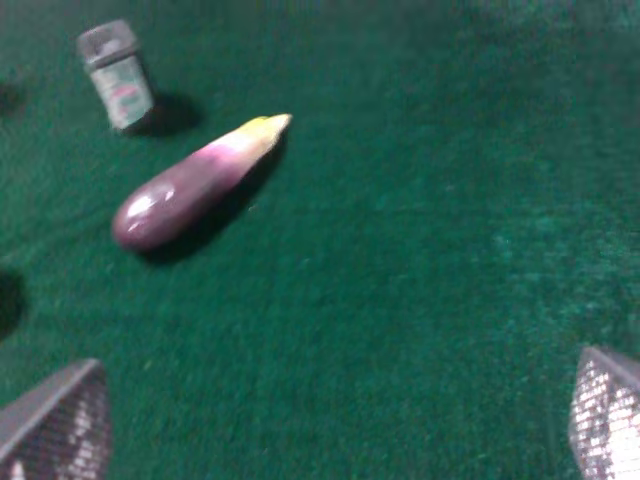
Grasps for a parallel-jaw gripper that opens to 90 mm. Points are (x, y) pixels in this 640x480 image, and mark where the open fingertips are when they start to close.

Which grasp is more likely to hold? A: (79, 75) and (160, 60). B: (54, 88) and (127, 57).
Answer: A

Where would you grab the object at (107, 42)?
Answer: [[82, 83], [154, 53]]

